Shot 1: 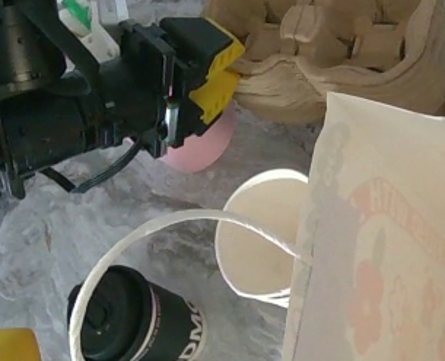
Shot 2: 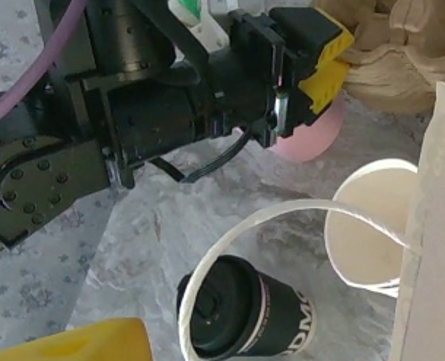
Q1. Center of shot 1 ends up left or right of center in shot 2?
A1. Right

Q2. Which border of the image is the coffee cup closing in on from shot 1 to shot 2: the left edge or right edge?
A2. Right edge

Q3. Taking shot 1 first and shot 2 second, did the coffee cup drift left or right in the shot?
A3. Right

